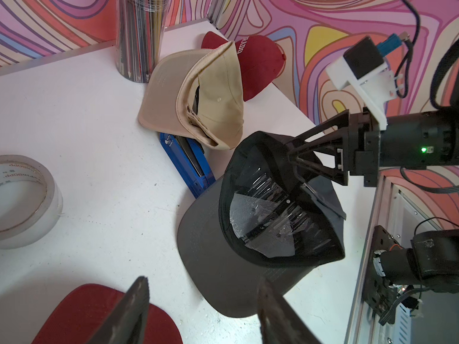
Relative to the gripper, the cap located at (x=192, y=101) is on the left.
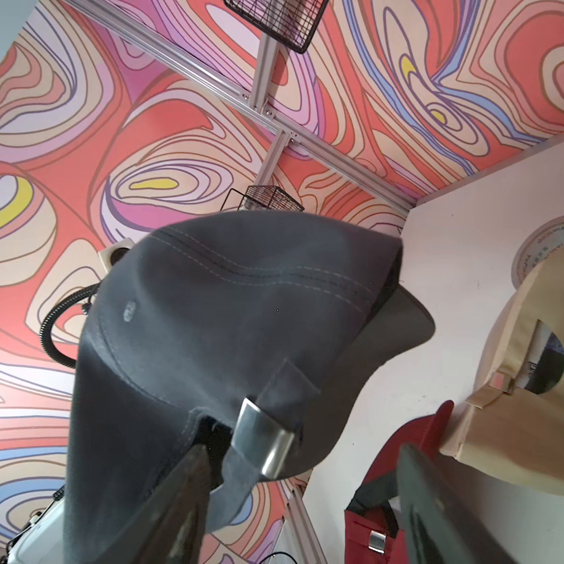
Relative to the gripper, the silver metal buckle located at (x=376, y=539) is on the right.
